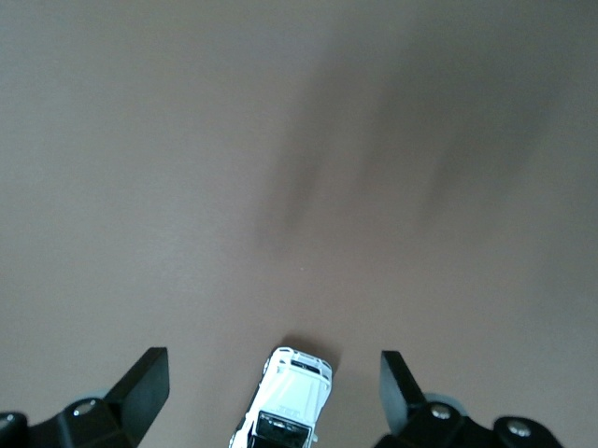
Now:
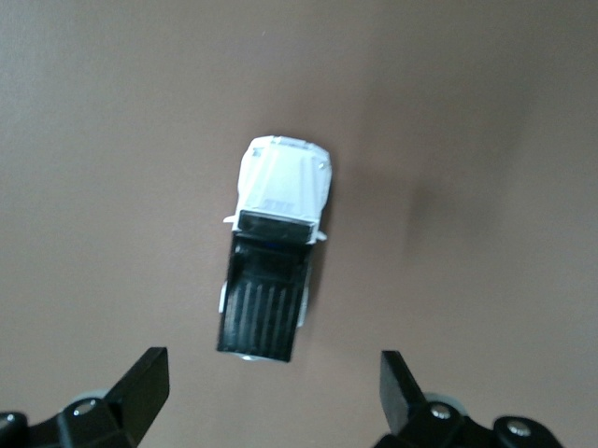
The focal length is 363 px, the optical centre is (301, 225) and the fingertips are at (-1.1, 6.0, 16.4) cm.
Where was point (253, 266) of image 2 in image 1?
out of view
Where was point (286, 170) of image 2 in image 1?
[298, 388]
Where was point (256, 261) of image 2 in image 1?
out of view
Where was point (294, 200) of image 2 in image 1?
[300, 409]
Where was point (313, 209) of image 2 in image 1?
[313, 417]
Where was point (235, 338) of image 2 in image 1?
out of view
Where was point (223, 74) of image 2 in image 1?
[264, 291]
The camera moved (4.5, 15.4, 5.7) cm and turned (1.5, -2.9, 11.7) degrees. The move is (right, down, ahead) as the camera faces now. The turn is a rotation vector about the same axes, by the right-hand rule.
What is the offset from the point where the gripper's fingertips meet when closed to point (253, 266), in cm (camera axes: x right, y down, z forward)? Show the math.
Same point in image 1: out of view, so can't triangulate
Depth ≈ 20.4 cm
Right of the camera = (x − centre x) × depth ÷ focal length = (253 − 301) × 20.4 ÷ 363 = -2.7 cm
Down from the camera = (y − centre y) × depth ÷ focal length = (266 − 225) × 20.4 ÷ 363 = 2.3 cm
From the fingertips = (right, down, depth) − fingertips = (-2.7, 2.3, 20.4) − (-1.1, 6.0, 16.4) = (-1.6, -3.7, 4.0) cm
Between the fingers? no
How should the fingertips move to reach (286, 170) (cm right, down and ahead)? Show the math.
Same point in image 1: (298, 388)
Lens distortion: small
Without the rotation = (298, 388) rotated by (-1.5, 2.9, -11.7) degrees = (351, 395)
Disparity in y = 395 − 170 = 225 px
Pixels from centre = 395 − 225 = 170 px
Depth = (focal length × move down − pixels from centre × move ahead) ÷ disparity = (363 × 15.4 − 170 × 5.7) ÷ 225 = (5590.2 − 969) ÷ 225 = 4621.2 ÷ 225 = 20.5 cm
Right of the camera = (x − centre x) × depth ÷ focal length = (286 − 301) × 20.5 ÷ 363 = -0.8 cm
Down from the camera = (y − centre y) × depth ÷ focal length = (170 − 225) × 20.5 ÷ 363 = -3.1 cm
From the fingertips = (right, down, depth) − fingertips = (-0.8, -3.1, 20.5) − (-1.1, 6.0, 16.4) = (0.3, -9.1, 4.1) cm
Between the fingers? no
